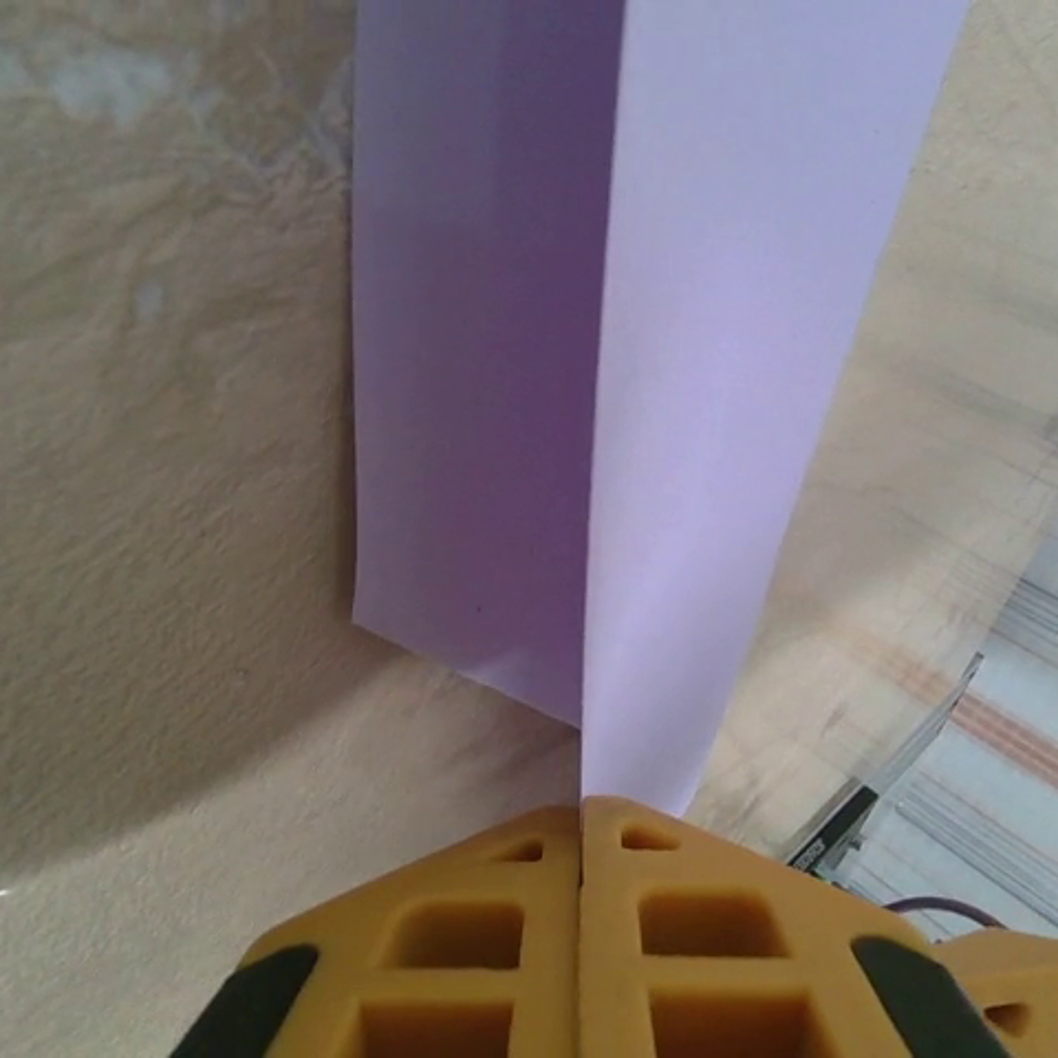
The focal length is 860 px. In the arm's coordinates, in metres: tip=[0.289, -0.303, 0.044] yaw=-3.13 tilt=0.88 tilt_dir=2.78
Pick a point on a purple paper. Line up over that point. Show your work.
Purple paper: pixel (624, 208)
Where the gripper would land: (411, 698)
Offset right in the image ≈ 0.014 m
Offset up in the image ≈ 0.063 m
Image right, in the arm's axes = (cos(yaw), sin(yaw)) = (cos(-3.13), sin(-3.13)) = (-1.000, -0.012)
Image up, in the arm's axes = (-sin(yaw), cos(yaw)) = (0.012, -1.000)
Move = offset right * image right + offset up * image up = 0.014 * (-1.000, -0.012) + 0.063 * (0.012, -1.000) = (-0.013, -0.063) m
Goal = tip + move = (0.289, -0.303) + (-0.013, -0.063) = (0.276, -0.366) m
Distance to move = sqrt((-0.013)^2 + (-0.063)^2) = 0.064 m
Lined up before moving (within 0.02 m)? 0.064 >= 0.02, so no
